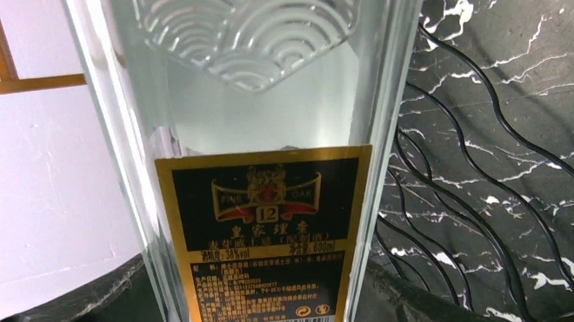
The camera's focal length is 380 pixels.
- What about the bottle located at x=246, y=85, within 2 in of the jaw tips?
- No
